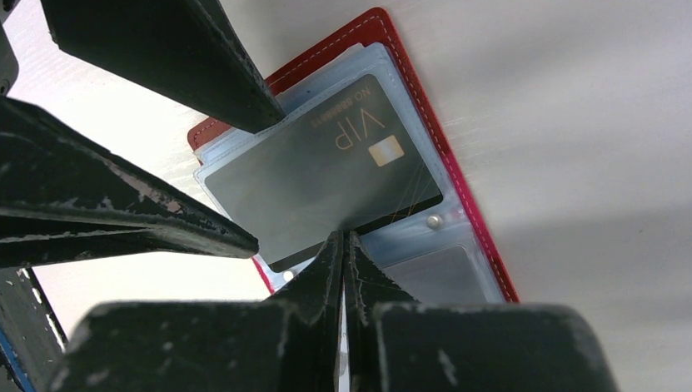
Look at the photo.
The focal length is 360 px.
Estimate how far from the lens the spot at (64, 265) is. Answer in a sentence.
In camera coordinates, the spot at (64, 265) has a depth of 22.3 centimeters.
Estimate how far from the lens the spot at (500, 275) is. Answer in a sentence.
In camera coordinates, the spot at (500, 275) has a depth of 13.8 centimeters.
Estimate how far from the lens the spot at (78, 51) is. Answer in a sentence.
In camera coordinates, the spot at (78, 51) has a depth of 11.3 centimeters.
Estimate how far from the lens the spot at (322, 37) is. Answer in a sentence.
In camera coordinates, the spot at (322, 37) has a depth of 13.8 centimeters.
